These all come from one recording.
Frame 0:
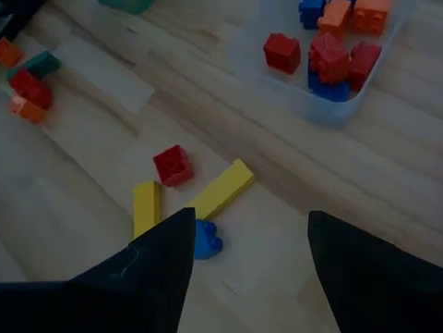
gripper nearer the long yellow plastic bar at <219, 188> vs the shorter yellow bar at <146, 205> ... long yellow plastic bar
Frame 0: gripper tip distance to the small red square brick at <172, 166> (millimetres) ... 218
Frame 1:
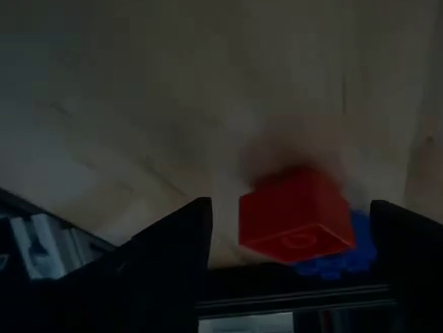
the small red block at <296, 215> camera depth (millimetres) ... 111
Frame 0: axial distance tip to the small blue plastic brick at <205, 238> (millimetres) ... 132
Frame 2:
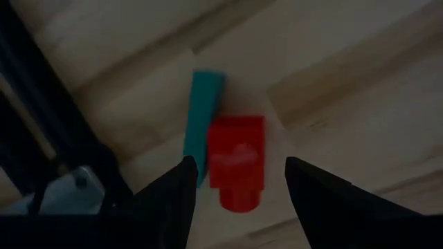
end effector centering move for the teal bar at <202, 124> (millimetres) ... left 22, up 11
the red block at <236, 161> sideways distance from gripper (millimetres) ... left 3
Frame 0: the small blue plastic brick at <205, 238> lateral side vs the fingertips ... left
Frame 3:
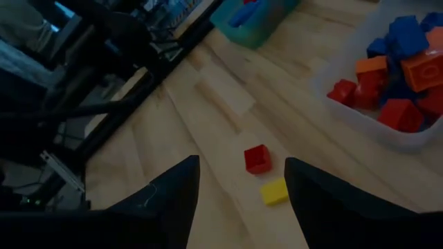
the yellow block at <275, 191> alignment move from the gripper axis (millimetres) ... right 55, down 123
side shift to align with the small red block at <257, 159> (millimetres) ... right 36
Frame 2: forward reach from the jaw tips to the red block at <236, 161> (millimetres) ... 17
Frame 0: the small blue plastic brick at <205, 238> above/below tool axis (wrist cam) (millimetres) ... down 97
